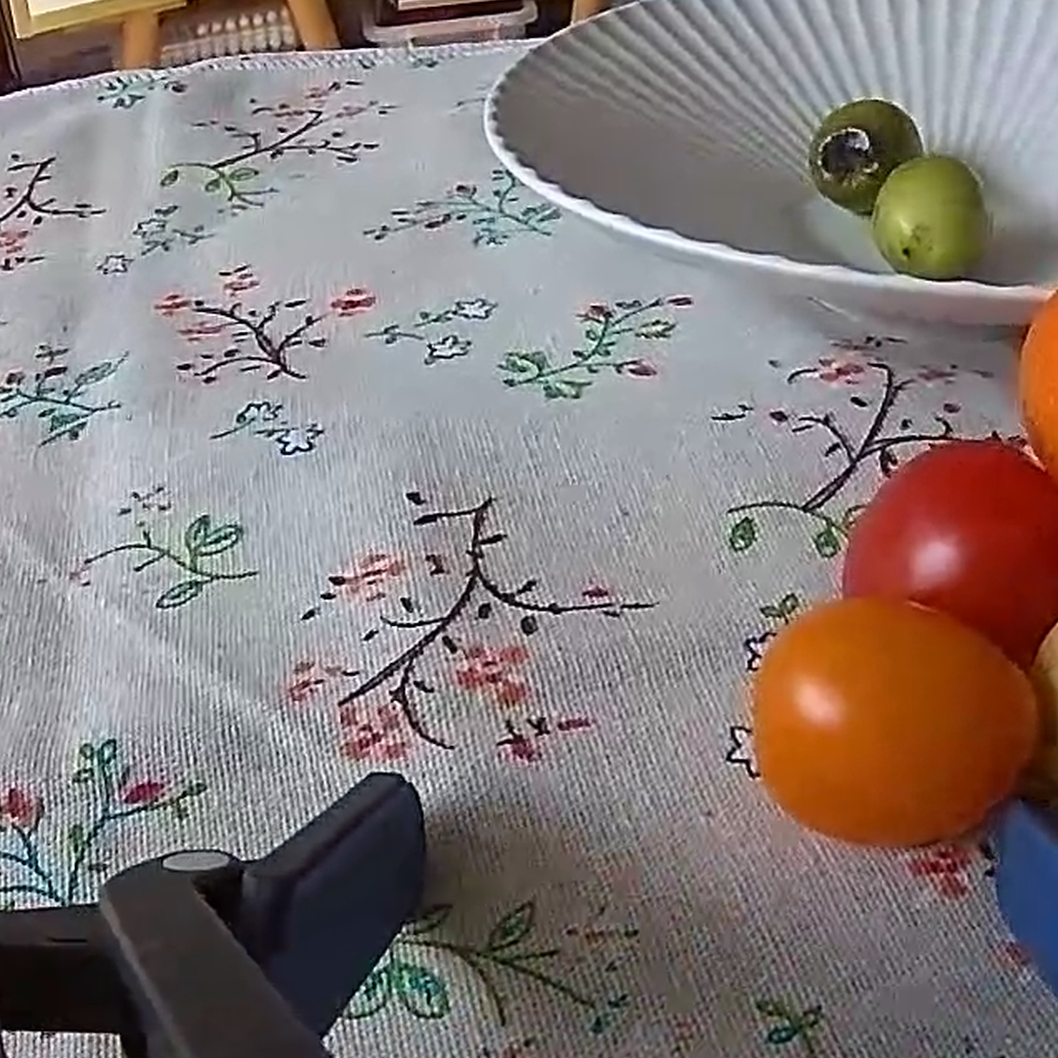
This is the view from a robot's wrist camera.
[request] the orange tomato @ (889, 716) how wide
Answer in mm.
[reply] roughly 36 millimeters
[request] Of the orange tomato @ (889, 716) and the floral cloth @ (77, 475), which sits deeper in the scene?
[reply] the floral cloth
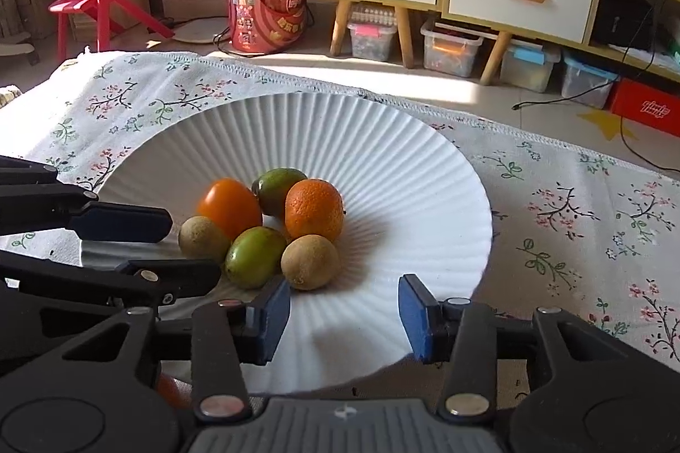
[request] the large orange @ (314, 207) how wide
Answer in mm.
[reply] roughly 30 millimeters
